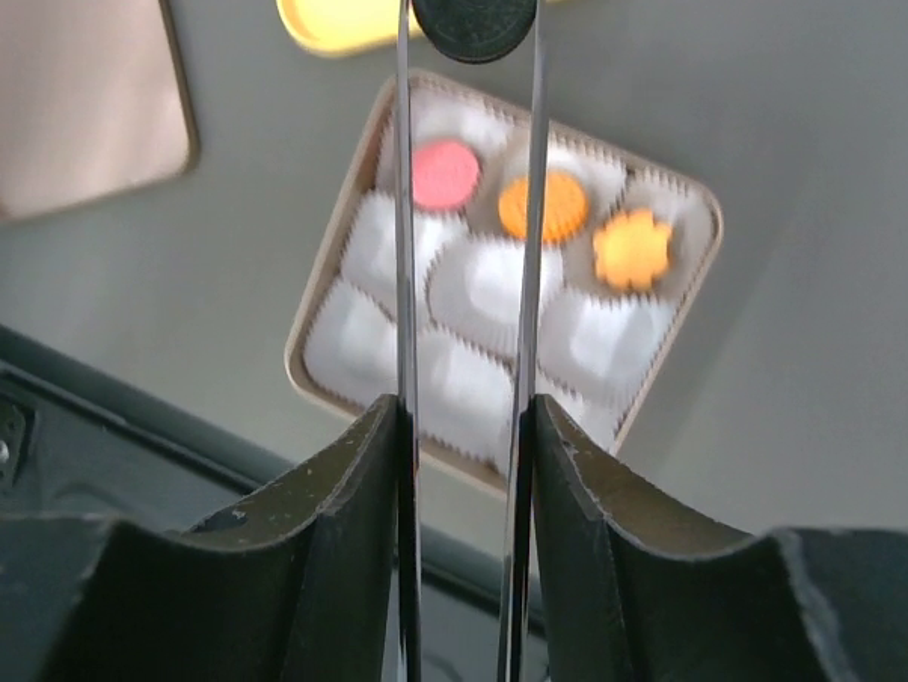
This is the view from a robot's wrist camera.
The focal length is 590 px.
Q: With two side-by-side cameras at this spot, which would have the smaller pixel offset between views: the black cookie seen at (474, 3) or the pink cookie seen at (444, 165)?
A: the pink cookie
Q: Suppose the black cookie seen at (474, 3) got nudged directly toward the scalloped orange cookie seen at (631, 245). Would it move to the right or left in the image?
A: right
Q: Which side of the scalloped orange cookie seen at (631, 245), right or left from the camera's view, can a gripper come in from sideways with no risk of bumping the black cookie seen at (474, 3)?
A: right
Q: If the pink cookie seen at (444, 165) were moved to exactly where the black cookie seen at (474, 3) is, would it look smaller in the photo?
A: no
